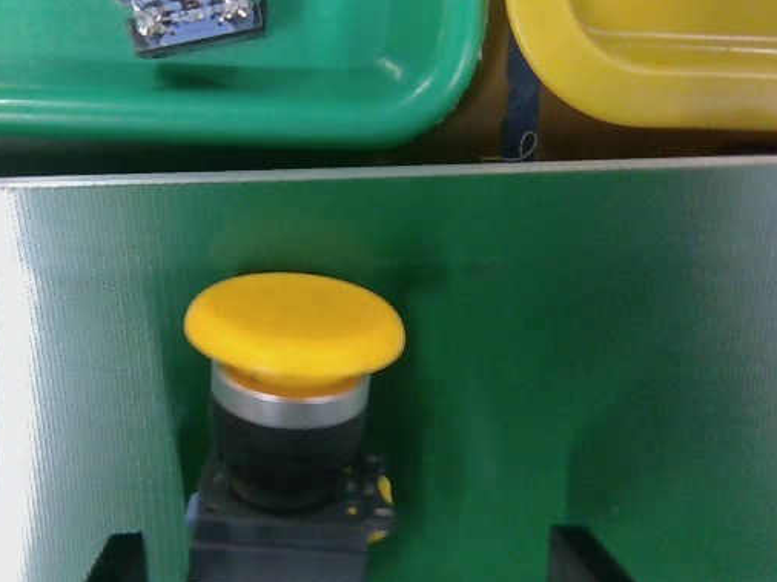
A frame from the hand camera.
Could you tell me how far to the left or right the yellow button located at (298, 335) is from the fingers?
Left 1.0 cm

